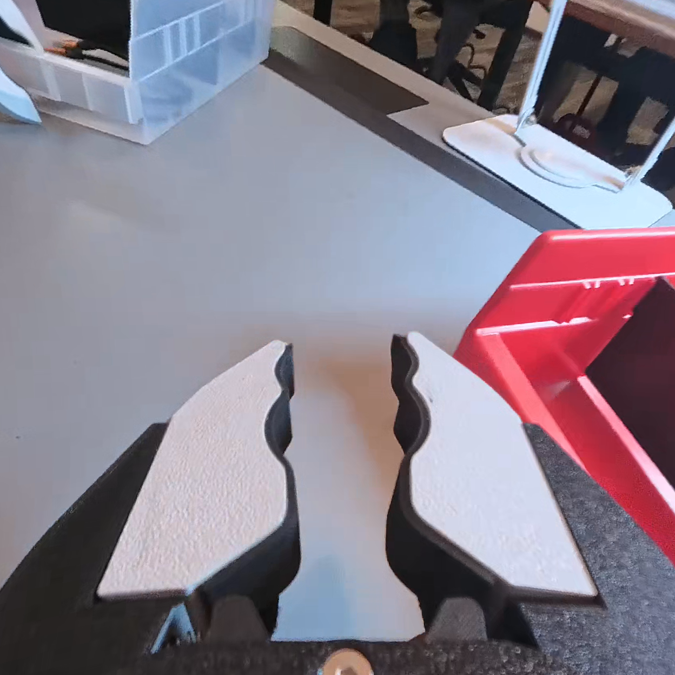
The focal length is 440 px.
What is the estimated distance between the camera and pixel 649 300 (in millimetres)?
230

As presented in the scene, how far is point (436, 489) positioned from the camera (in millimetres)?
76

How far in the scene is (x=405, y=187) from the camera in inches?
16.10

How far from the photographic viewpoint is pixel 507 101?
2887 millimetres

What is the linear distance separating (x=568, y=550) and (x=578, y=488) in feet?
0.048

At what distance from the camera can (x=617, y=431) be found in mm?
247

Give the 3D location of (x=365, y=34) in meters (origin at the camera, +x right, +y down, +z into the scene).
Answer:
(0.204, -2.094, 3.238)

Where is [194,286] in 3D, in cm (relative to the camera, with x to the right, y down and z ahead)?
(-8.8, -3.0, 27.7)

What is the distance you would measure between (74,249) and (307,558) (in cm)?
23.5

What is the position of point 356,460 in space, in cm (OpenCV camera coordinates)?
(1.0, 6.3, 21.3)

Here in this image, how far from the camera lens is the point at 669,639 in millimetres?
53

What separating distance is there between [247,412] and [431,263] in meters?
0.268

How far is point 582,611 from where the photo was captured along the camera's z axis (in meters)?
0.056

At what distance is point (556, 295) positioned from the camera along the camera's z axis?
21.0 centimetres

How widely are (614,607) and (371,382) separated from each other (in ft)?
0.636

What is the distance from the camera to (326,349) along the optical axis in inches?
10.24
